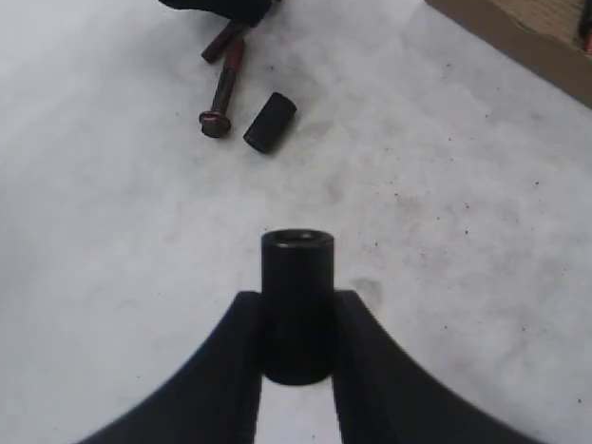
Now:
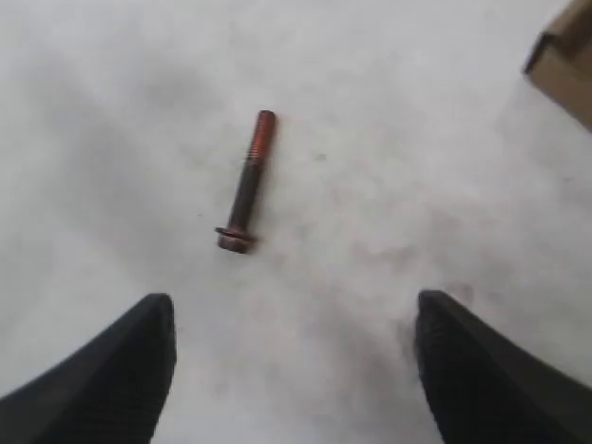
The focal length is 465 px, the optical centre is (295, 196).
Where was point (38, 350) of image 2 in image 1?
[39, 220]
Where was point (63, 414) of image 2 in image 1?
on the gripper
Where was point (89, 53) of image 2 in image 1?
[110, 18]
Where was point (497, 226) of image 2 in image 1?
[392, 102]
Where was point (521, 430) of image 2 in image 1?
on the gripper
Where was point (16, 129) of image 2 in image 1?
[50, 71]
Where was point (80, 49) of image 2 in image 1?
[103, 16]
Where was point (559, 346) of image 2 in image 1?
[435, 181]
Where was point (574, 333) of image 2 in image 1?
[447, 170]
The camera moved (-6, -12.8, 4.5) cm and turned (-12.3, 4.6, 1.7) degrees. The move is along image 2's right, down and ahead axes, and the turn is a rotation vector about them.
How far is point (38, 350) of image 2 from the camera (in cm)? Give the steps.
Match in image 1: (39, 220)
Lens distortion: small
With the camera's turn undone = (39, 220) rotated by (12.3, -4.6, -1.7) degrees = (-16, 127)
Disparity in y = 127 − 350 = -223 px
Pixels from centre = 127 − 196 = -69 px
Depth = (focal length × move down − pixels from centre × move ahead) ÷ disparity = (465 × (-12.8) − (-69) × 4.5) ÷ (-223) = (-5952 − (-310.5)) ÷ (-223) = -5641.5 ÷ (-223) = 25.3 cm
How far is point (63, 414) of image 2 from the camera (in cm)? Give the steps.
Match in image 1: it moves with the camera, so can't triangulate
Depth ≈ 6.7 cm
